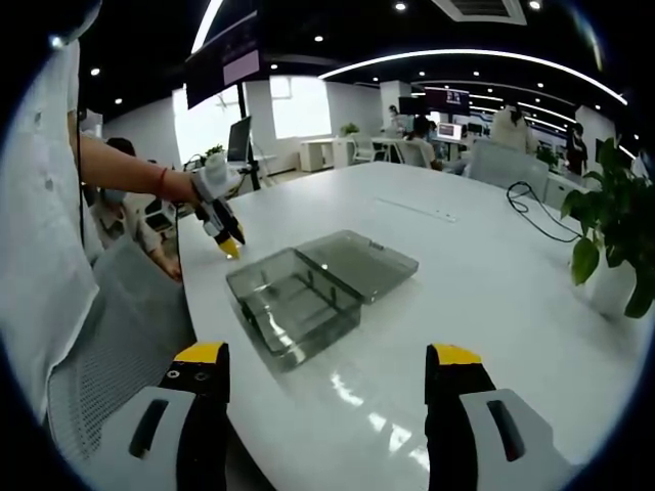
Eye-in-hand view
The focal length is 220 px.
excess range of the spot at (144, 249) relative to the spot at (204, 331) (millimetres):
464
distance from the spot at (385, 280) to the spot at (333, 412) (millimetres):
179
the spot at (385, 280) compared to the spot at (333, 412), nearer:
spot at (333, 412)
